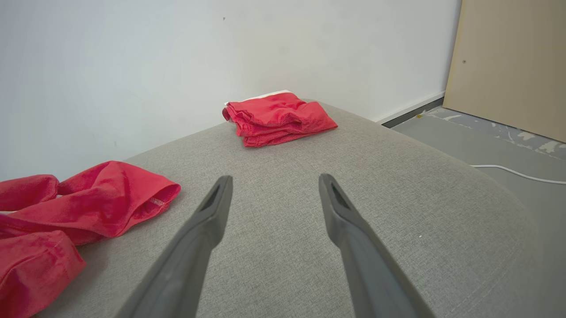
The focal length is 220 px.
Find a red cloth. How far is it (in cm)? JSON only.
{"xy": [276, 119], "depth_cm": 31.6}
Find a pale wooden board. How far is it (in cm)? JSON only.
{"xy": [506, 88], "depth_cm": 80.4}
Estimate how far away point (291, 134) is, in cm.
34.1
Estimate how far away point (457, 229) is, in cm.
19.3
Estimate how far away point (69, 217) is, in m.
0.20
